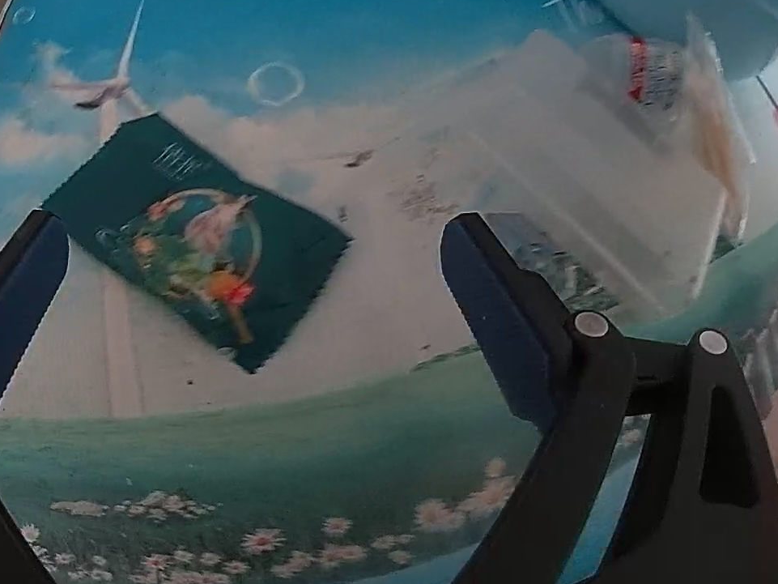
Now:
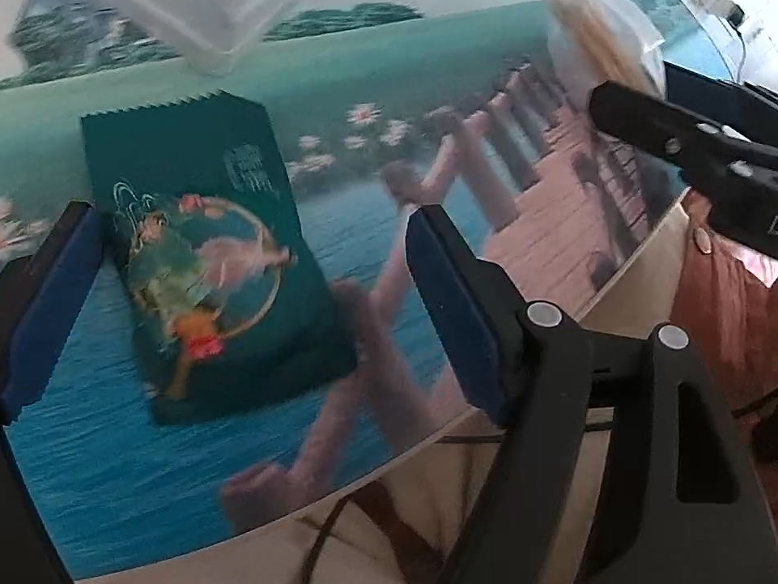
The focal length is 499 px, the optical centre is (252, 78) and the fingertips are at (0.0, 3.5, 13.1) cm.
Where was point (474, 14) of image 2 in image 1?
[764, 236]
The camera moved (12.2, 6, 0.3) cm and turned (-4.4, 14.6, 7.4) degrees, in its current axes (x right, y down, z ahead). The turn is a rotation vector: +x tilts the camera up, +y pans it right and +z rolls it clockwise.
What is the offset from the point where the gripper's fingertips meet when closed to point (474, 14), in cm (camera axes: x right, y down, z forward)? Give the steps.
In image 1: (764, 236)
Lens distortion: too large to triangulate
Depth ~ 19.4 cm
Right of the camera ~ 9.3 cm
Down from the camera ~ -2.7 cm
Offset = (right, down, depth) - fingertips = (9.3, -2.7, 19.4) - (0.0, 3.5, 13.1) = (9.3, -6.2, 6.3) cm
Is that point where the fingertips would close? no
